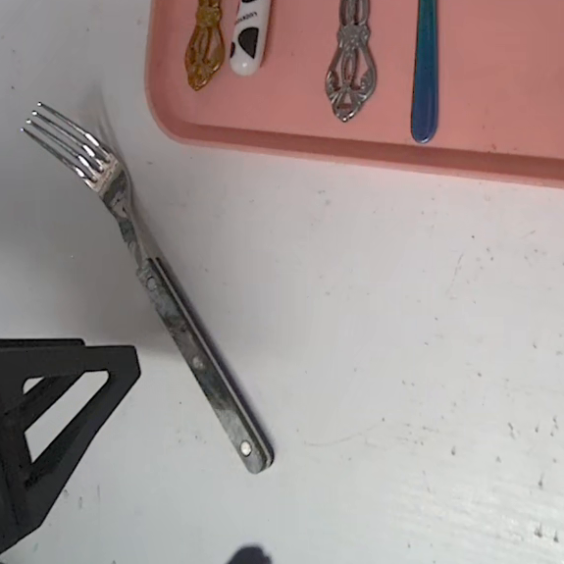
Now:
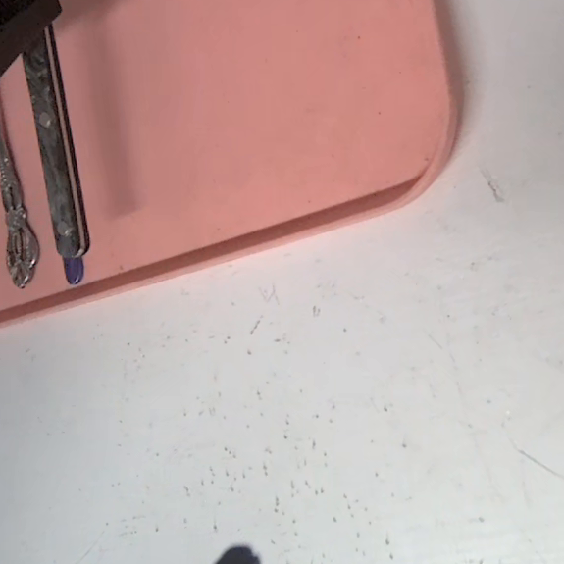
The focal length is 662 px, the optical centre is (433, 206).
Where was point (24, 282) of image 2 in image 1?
[347, 115]
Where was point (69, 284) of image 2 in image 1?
[410, 140]
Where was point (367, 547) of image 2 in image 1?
out of view
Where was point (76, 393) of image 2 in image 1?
[380, 264]
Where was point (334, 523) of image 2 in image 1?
out of view
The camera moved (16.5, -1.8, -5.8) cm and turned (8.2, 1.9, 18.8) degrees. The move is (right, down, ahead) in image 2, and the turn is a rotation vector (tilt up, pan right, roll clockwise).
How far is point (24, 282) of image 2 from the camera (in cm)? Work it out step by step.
In image 1: (347, 115)
Lens distortion: small, but non-square pixels can throw off triangulation
Depth ≈ 34.6 cm
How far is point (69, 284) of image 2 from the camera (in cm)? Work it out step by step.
In image 1: (410, 140)
Lens distortion: small
With the camera's turn undone = (410, 140) rotated by (-8.2, -1.9, -18.8) degrees = (384, 248)
Shift in x = 384 − 69 = 315 px
Pixels from centre = 384 − 433 = -49 px
Depth = (focal length × move right − pixels from centre × move ahead) / shift = (662 × 16.5 − (-49) × (-5.8)) / 315 = (10923 − 284.2) / 315 = 10638.8 / 315 = 33.8 cm
